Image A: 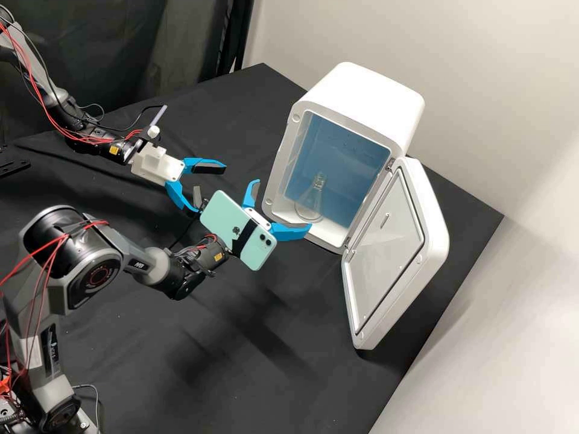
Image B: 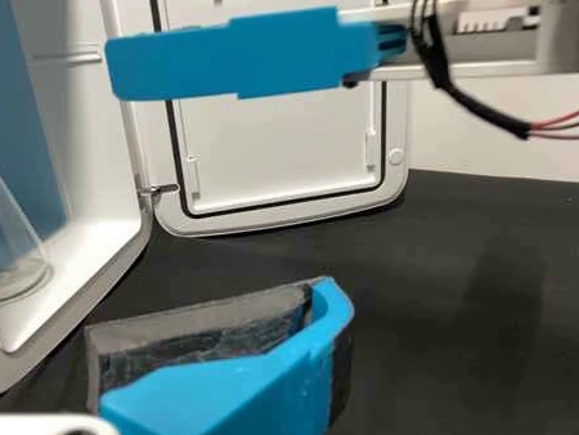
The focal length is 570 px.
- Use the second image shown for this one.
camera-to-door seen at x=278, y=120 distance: 22.0 inches
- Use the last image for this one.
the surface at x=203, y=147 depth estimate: 21.5 inches
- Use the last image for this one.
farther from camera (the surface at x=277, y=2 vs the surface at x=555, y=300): the surface at x=277, y=2
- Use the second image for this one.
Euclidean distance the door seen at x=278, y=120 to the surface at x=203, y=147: 3.1 inches
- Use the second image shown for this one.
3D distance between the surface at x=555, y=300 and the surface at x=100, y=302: 13.9 inches
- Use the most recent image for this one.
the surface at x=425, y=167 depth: 28.0 inches
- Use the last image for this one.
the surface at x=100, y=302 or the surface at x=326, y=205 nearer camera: the surface at x=100, y=302
